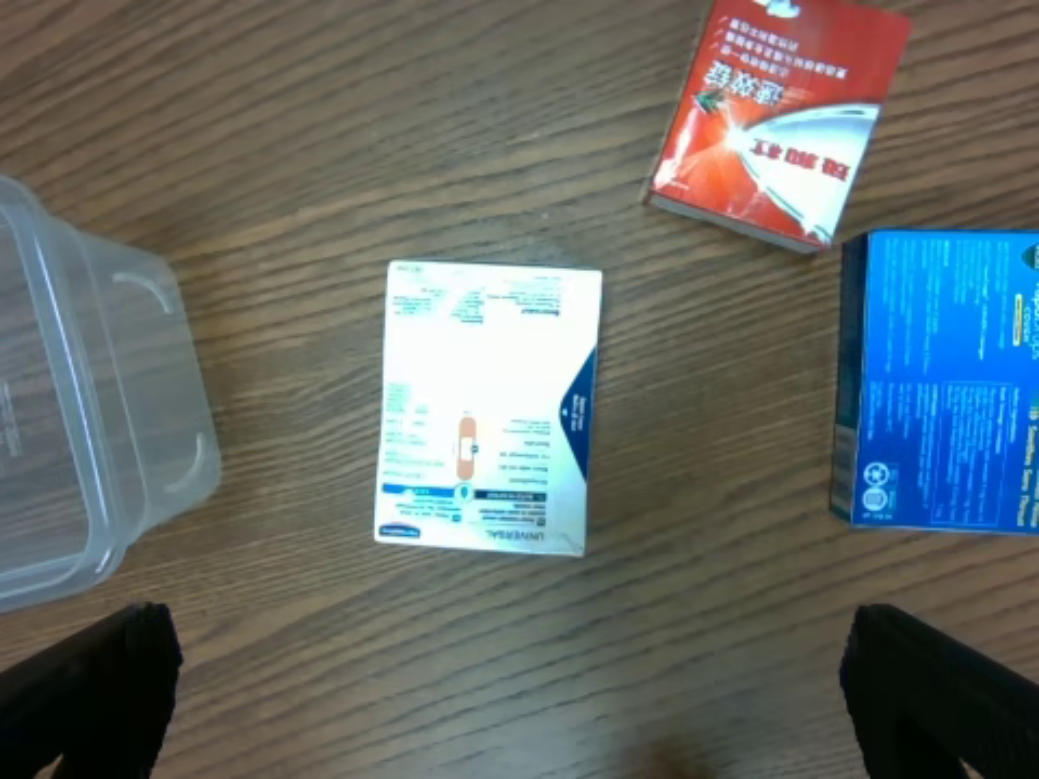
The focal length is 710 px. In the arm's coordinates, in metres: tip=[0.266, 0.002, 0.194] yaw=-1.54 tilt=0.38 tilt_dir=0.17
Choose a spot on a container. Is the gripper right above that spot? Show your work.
Container: at (14, 420)
Spot straight below the gripper: (526, 454)
Error right in the image ≈ -0.236 m
Error up in the image ≈ 0.006 m
Image right, in the arm's axes = (cos(yaw), sin(yaw)) = (cos(-1.54), sin(-1.54)) = (0.031, -1.000)
Image up, in the arm's axes = (-sin(yaw), cos(yaw)) = (1.000, 0.031)
Move = error right * image right + error up * image up = -0.236 * (0.031, -1.000) + 0.006 * (1.000, 0.031) = (-0.001, 0.236) m
New position = tip + move = (0.266, 0.002) + (-0.001, 0.236) = (0.265, 0.238) m
Distance to move = sqrt((-0.001)^2 + 0.236^2) = 0.236 m
Lined up (within 0.02 m)? 0.236 >= 0.02, so no
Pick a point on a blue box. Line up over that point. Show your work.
Blue box: at (970, 304)
Spot straight below the gripper: (526, 454)
Error right in the image ≈ 0.163 m
Error up in the image ≈ 0.056 m
Image right, in the arm's axes = (cos(yaw), sin(yaw)) = (cos(-1.54), sin(-1.54)) = (0.031, -1.000)
Image up, in the arm's axes = (-sin(yaw), cos(yaw)) = (1.000, 0.031)
Move = error right * image right + error up * image up = 0.163 * (0.031, -1.000) + 0.056 * (1.000, 0.031) = (0.061, -0.161) m
New position = tip + move = (0.266, 0.002) + (0.061, -0.161) = (0.327, -0.159) m
Distance to move = sqrt(0.061^2 + (-0.161)^2) = 0.172 m
Already lined up (within 0.02 m)? 0.172 >= 0.02, so no
